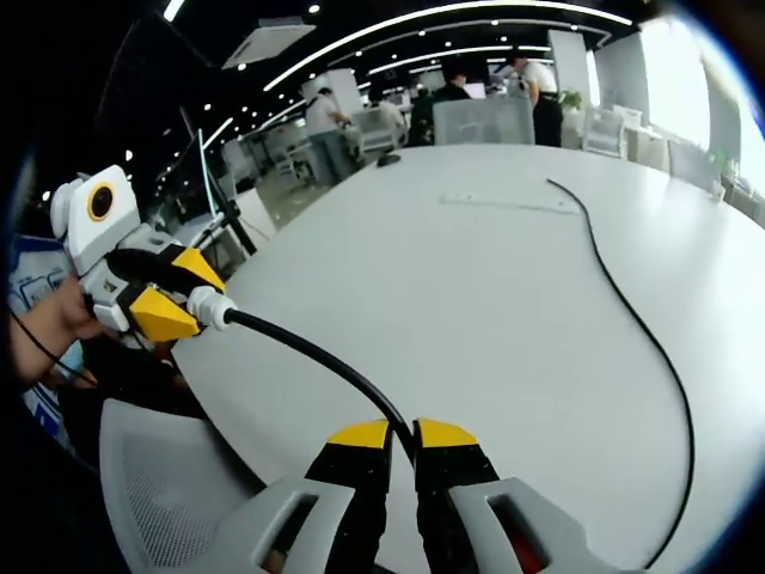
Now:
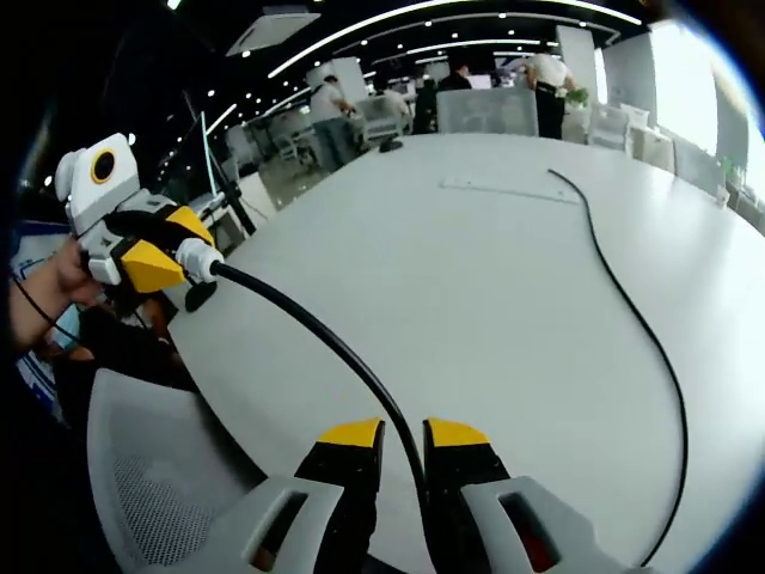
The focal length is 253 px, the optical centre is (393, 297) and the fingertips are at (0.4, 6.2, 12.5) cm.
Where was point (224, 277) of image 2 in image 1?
[237, 323]
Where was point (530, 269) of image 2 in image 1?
[533, 285]
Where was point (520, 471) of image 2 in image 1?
[513, 474]
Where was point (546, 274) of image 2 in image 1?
[549, 289]
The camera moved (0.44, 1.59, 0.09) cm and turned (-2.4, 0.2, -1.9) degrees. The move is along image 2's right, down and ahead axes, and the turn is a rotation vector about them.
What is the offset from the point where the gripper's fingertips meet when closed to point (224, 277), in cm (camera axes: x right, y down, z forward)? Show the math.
Match in image 1: (237, 323)
Lens distortion: too large to triangulate
Depth by eye ≈ 10.3 cm
Right of the camera ≈ -8.2 cm
Down from the camera ≈ -0.9 cm
From the fingertips = (right, down, depth) − fingertips = (-8.2, -0.9, 10.3) − (0.4, 6.2, 12.5) = (-8.6, -7.1, -2.2) cm
Is that point where the fingertips would close? no
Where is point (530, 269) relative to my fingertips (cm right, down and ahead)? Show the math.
Match in image 1: (533, 285)
Lens distortion: too large to triangulate
Depth by eye ≈ 28.5 cm
Right of the camera ≈ 17.2 cm
Down from the camera ≈ -3.5 cm
From the fingertips = (right, down, depth) − fingertips = (17.2, -3.5, 28.5) − (0.4, 6.2, 12.5) = (16.8, -9.7, 16.0) cm
Is that point where the fingertips would close? no
